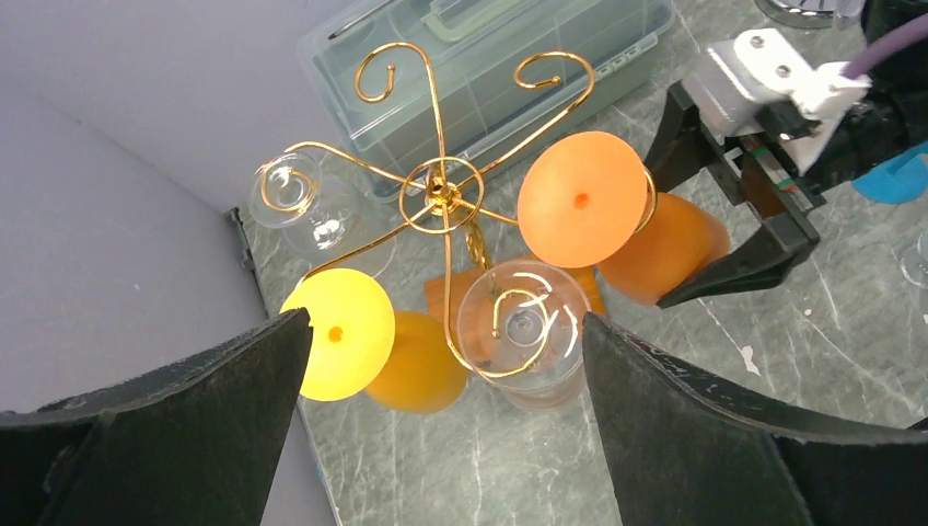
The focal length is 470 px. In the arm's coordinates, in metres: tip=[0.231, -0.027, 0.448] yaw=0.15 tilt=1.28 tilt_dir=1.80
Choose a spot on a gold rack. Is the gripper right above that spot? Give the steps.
Gold rack: pixel (445, 202)
Going straight down, the gripper lands at: (502, 374)
Gap right in the picture ≈ -0.038 m
Gap up in the picture ≈ 0.113 m
Picture right, in the arm's axes = (cos(yaw), sin(yaw)) = (cos(0.15), sin(0.15)) = (0.989, 0.149)
Picture up, in the arm's axes = (-sin(yaw), cos(yaw)) = (-0.149, 0.989)
Move = gap right · picture right + gap up · picture up = -0.038 · (0.989, 0.149) + 0.113 · (-0.149, 0.989) = (-0.054, 0.106) m
Target = tip + move = (0.231, -0.027) + (-0.054, 0.106) = (0.177, 0.079) m
Distance to move = √((-0.054)² + 0.106²) = 0.119 m
Lined up (within 0.02 m)? 0.119 ≥ 0.02, so no
